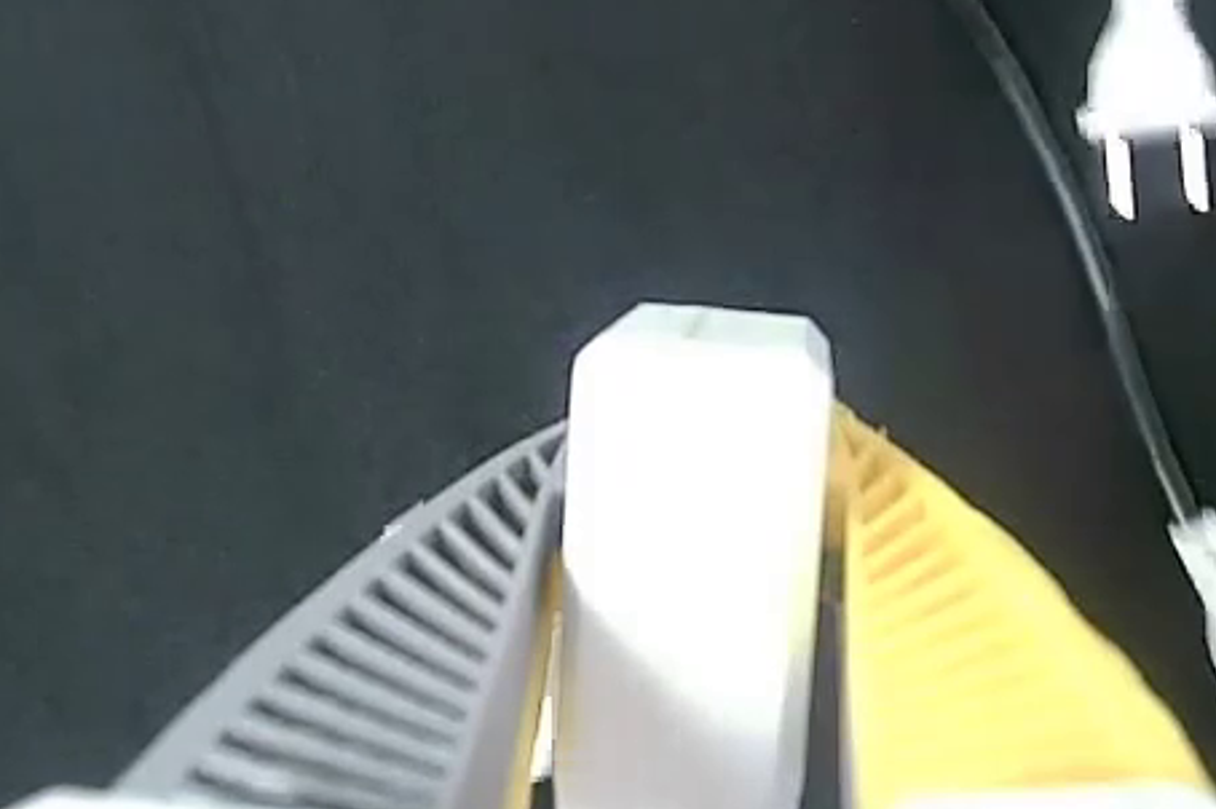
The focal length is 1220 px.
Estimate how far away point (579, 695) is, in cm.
10.8
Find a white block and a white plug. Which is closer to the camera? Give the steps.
White block: at (697, 403), depth ≈ 10.3 cm
White plug: at (1147, 79), depth ≈ 21.2 cm
Depths: 10.3 < 21.2
Answer: white block
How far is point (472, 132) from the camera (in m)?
0.228
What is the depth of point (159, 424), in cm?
24.0
